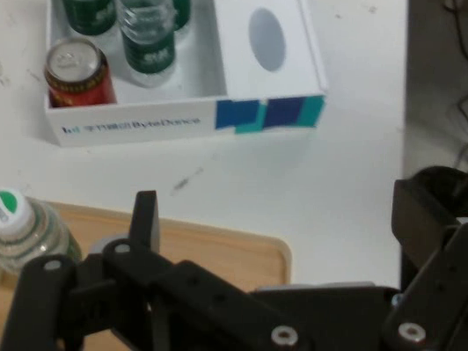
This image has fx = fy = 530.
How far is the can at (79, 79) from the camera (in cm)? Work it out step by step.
Actual span ≈ 6.9 cm
Opposite edges: (75, 38), (82, 105)
Apparent span = sqrt((82 - 75)^2 + (105 - 38)^2) = 67 px
Depth = focal length * actual span / apparent span = 530 * 6.9 / 67 = 54.6 cm
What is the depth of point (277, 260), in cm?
54.6
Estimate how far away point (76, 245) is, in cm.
49.7
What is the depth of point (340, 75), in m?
0.663
